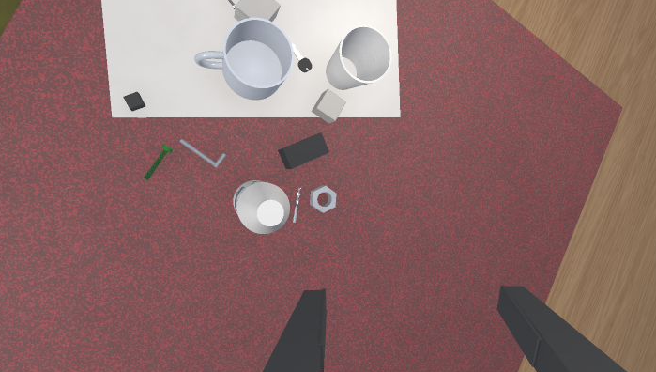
Relative to the camera, is the bottle at (265, 209) nearer than the block at (303, 151)? (Y/N) Y.
At what distance from the camera does the hex key at (203, 155) appear? Answer in a sentence. The scene depth at the hex key at (203, 155) is 57 cm.
Quick check: how far is the bottle at (265, 209) from the cube at (328, 106)? Answer in a sentence. The bottle at (265, 209) and the cube at (328, 106) sit about 23 cm from each other.
How far from the camera would you say the cup at (359, 58) is? Answer in a sentence. Looking through the camera, the cup at (359, 58) is about 61 cm away.
Would you say the cube at (328, 106) sits under 30 cm away from the camera? (Y/N) N.
Which is the more faraway one, the mug at (252, 58) or the surface at (465, 364)? Answer in a sentence. When the mug at (252, 58) and the surface at (465, 364) are compared by camera distance, the farther is the surface at (465, 364).
